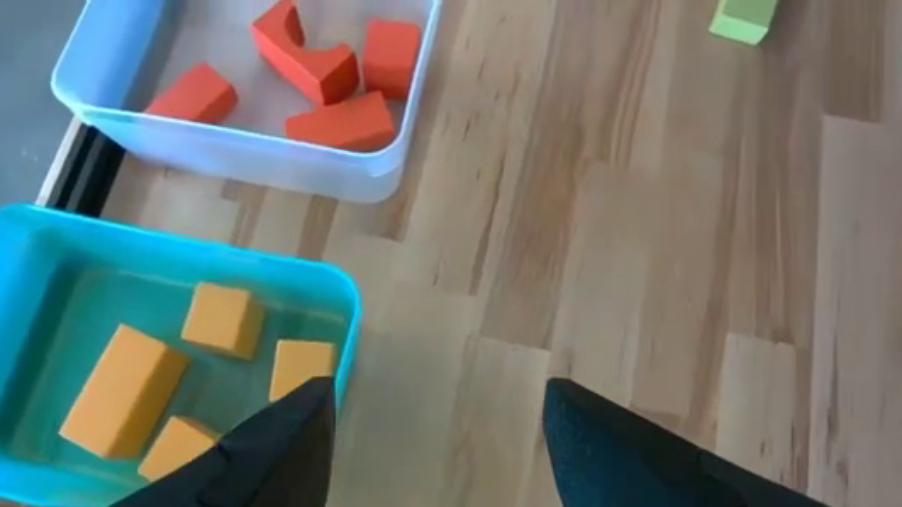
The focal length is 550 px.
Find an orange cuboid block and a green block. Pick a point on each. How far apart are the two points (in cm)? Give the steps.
Orange cuboid block: pixel (392, 36), depth ≈ 31.4 cm
Green block: pixel (751, 31), depth ≈ 32.7 cm
Offset in the image plane ≈ 21.7 cm
Depth offset = 32.7 - 31.4 = 1.3 cm
Total distance = √(offset in the image plane² + depth offset²) = √(21.7² + 1.3²) = 21.7 cm
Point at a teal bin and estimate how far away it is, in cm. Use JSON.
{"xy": [68, 273], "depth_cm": 30.7}
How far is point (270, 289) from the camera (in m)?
0.290
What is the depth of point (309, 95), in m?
0.330
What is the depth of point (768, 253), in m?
0.298
